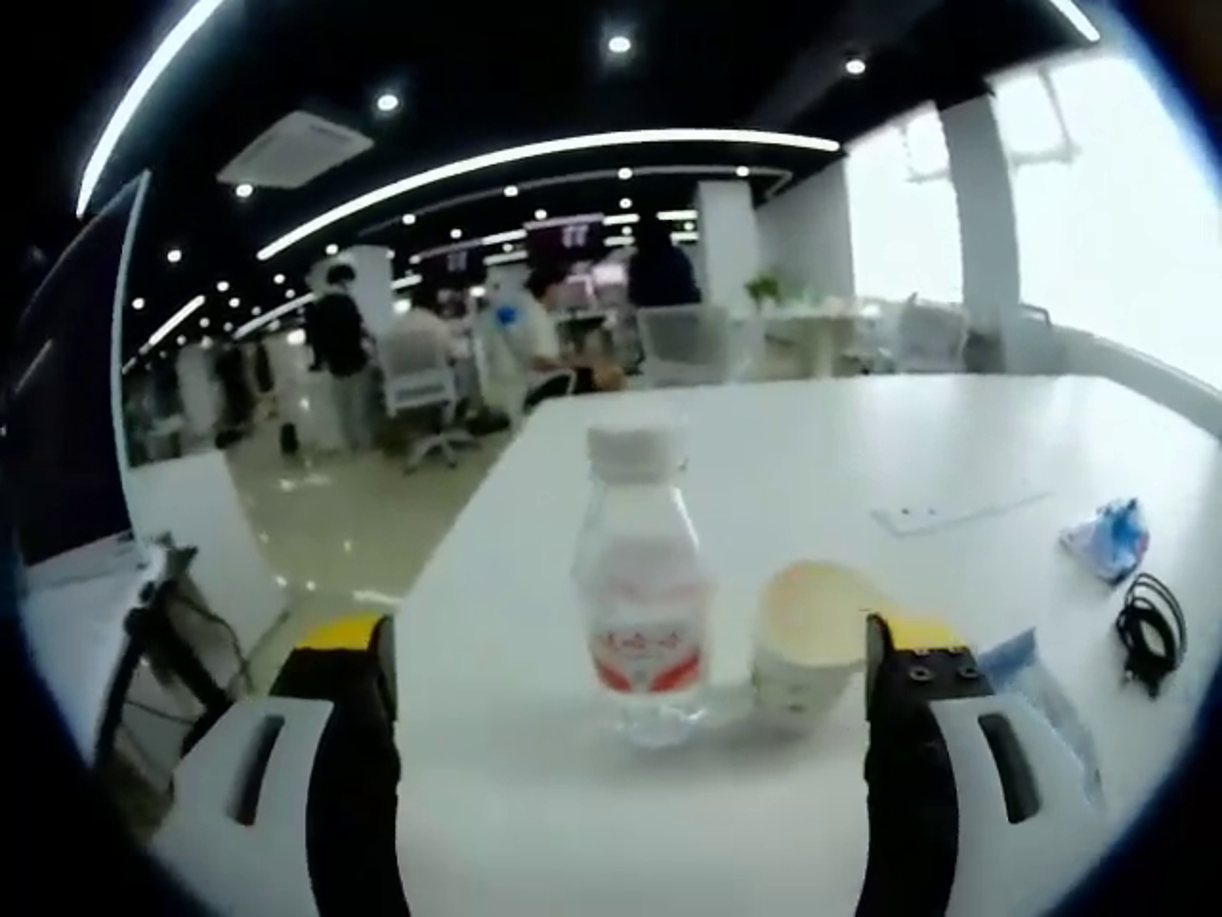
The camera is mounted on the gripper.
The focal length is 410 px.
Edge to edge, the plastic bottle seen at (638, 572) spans 4 cm.
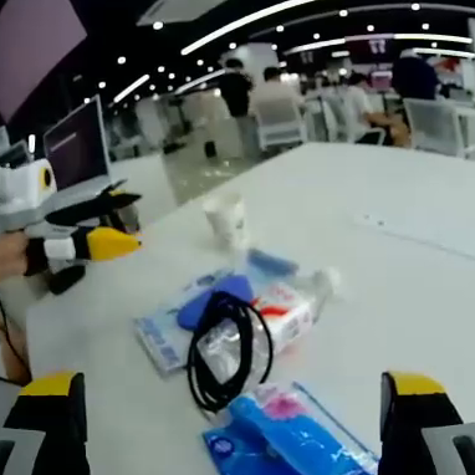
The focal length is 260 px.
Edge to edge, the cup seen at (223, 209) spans 6 cm.
